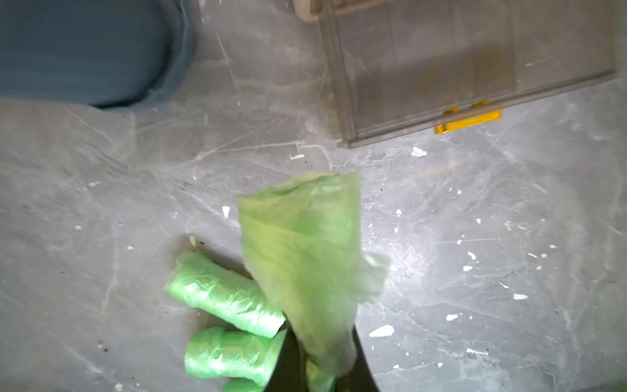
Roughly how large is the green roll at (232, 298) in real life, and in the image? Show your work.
Actual span ≈ 10.5 cm
Edges: (174, 270), (283, 323)
Apparent span = √((283 - 174)² + (323 - 270)²) = 121 px
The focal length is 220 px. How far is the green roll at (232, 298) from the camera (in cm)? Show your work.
Depth = focal length · actual span / apparent span = 220 · 10.5 / 121 = 19.1 cm
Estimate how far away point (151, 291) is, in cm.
22.1
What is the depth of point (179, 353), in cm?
23.0
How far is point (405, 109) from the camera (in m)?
0.21
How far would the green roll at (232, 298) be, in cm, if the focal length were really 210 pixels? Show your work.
Depth = focal length · actual span / apparent span = 210 · 10.5 / 121 = 18.2 cm
